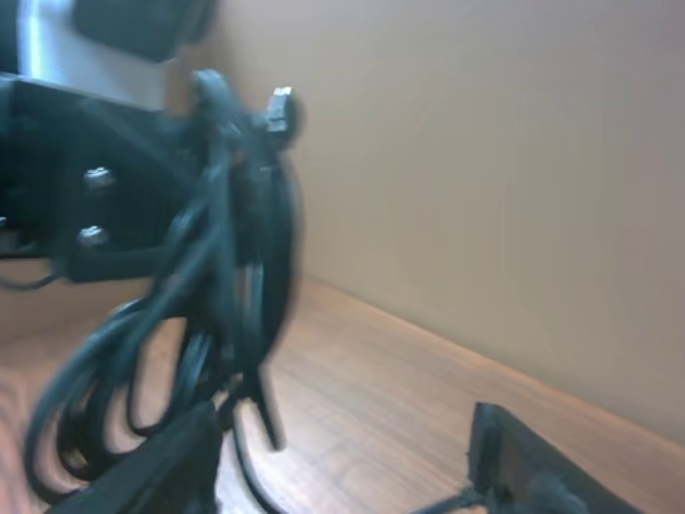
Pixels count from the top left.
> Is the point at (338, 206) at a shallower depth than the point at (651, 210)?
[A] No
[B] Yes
A
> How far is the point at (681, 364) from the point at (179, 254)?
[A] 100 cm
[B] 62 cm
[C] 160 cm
B
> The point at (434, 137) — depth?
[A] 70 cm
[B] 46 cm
A
